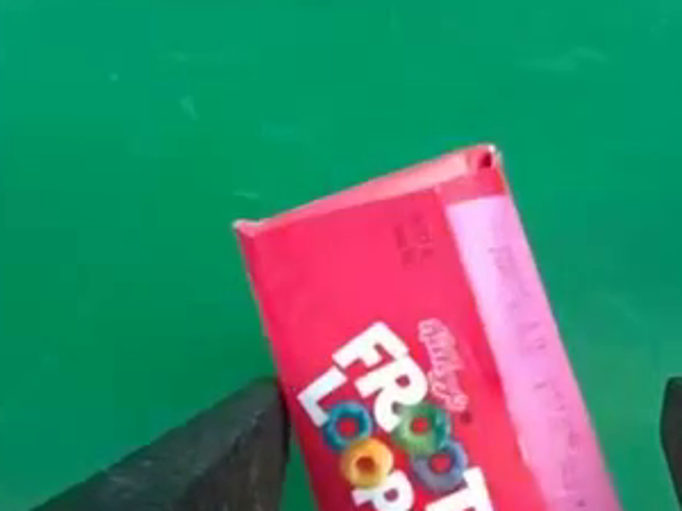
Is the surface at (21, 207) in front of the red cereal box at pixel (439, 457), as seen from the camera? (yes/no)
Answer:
No
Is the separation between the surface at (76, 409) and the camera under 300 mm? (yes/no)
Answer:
Yes
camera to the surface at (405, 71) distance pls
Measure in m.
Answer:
0.245 m
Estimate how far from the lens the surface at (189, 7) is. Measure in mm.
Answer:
251 mm
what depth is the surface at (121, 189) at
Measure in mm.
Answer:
239 mm
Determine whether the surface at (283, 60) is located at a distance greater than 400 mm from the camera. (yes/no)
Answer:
No
